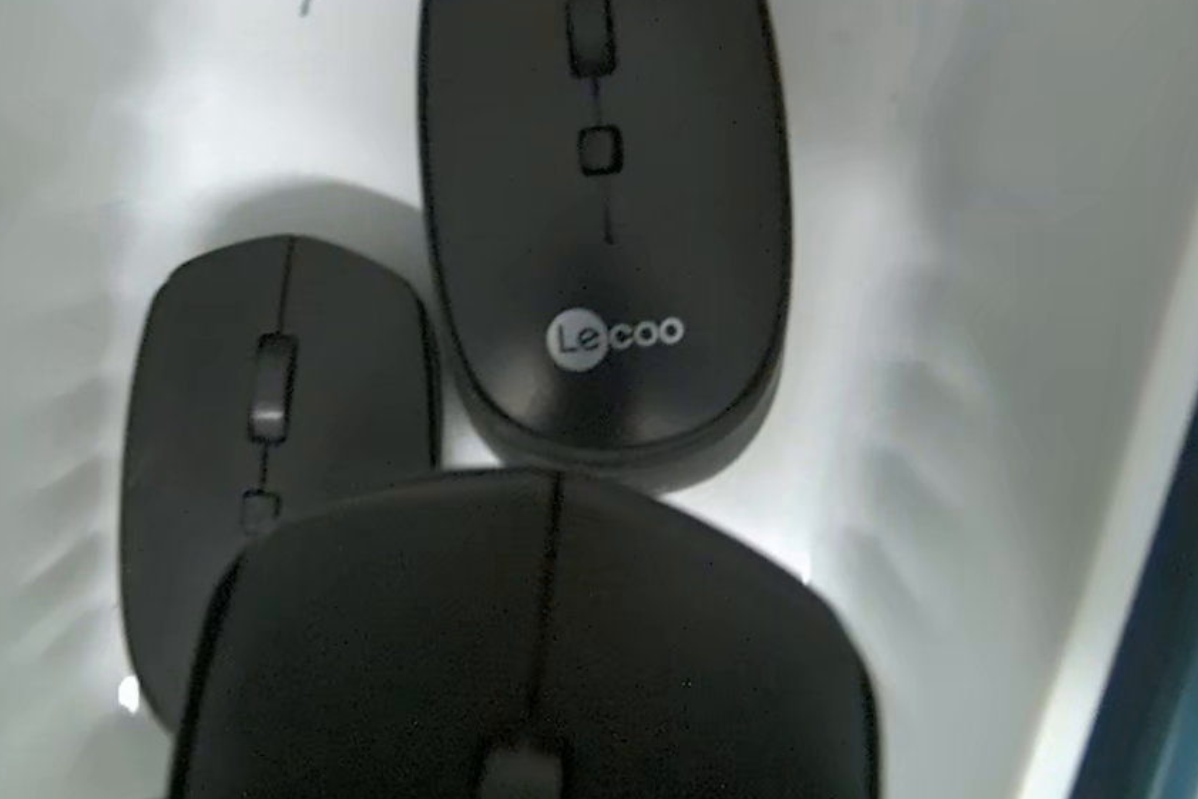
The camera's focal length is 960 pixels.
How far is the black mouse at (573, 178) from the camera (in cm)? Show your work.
Actual size: about 5.6 cm
Edges: (425, 191), (787, 160)
Size in the image = sqrt((787 - 425)^2 + (191 - 160)^2) = 363 px
Depth = focal length * actual size / size in the image = 960 * 5.6 / 363 = 14.8 cm
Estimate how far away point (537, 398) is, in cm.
15.1
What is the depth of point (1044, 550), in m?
0.125
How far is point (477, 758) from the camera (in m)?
0.072
